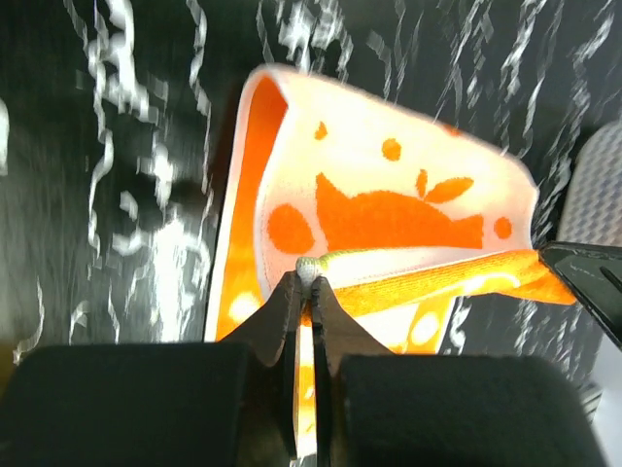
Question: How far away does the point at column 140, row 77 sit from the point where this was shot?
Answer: Relative to the camera, the point at column 140, row 77 sits at a depth of 189 millimeters.

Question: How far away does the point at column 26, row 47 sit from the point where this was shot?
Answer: Relative to the camera, the point at column 26, row 47 sits at a depth of 165 millimeters.

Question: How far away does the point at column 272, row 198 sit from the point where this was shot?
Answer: Relative to the camera, the point at column 272, row 198 sits at a depth of 213 millimeters.

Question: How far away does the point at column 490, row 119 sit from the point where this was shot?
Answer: Relative to the camera, the point at column 490, row 119 sits at a depth of 335 millimeters.

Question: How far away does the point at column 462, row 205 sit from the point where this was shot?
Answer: Relative to the camera, the point at column 462, row 205 sits at a depth of 317 millimeters.

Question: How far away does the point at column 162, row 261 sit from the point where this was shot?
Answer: Relative to the camera, the point at column 162, row 261 sits at a depth of 220 millimeters.

